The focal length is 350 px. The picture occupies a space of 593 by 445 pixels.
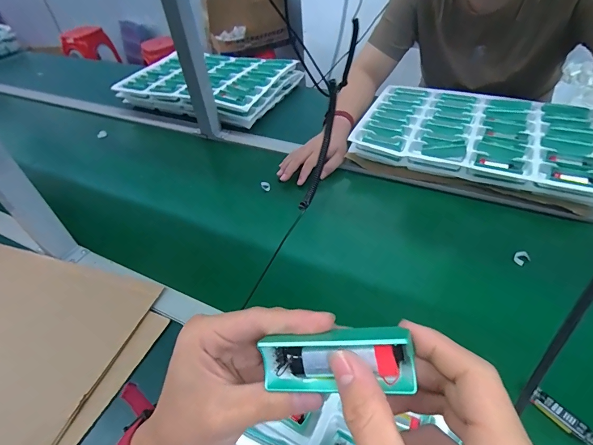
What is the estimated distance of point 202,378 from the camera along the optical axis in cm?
19.8

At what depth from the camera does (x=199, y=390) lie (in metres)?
0.198

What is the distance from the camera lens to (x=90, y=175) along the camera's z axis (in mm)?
1077

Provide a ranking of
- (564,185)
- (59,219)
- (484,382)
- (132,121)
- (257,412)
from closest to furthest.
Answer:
(484,382) → (257,412) → (564,185) → (59,219) → (132,121)

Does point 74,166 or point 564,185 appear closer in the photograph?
point 564,185

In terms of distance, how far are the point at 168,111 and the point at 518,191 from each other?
0.892 m

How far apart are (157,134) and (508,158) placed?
37.24 inches

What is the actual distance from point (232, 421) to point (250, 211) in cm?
62.3

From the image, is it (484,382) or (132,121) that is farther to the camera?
(132,121)

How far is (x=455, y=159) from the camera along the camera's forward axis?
0.654 meters

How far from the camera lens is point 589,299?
0.185 meters

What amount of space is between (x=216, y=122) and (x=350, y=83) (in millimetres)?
365

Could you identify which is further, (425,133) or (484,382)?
(425,133)

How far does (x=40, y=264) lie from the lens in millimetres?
598

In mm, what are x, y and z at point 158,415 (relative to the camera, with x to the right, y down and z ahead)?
(-86, 120, 217)

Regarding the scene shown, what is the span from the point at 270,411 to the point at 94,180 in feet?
3.699

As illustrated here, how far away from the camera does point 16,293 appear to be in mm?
592

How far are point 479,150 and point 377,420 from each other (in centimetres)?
63.7

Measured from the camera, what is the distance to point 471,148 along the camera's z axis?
2.137 ft

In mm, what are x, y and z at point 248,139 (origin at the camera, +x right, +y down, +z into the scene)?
(-123, -215, 901)

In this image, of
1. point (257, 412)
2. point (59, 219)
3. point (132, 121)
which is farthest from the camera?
point (132, 121)

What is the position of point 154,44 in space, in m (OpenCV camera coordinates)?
(-0.980, -1.224, 2.409)

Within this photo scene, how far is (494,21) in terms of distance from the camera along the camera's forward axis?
2.531 feet
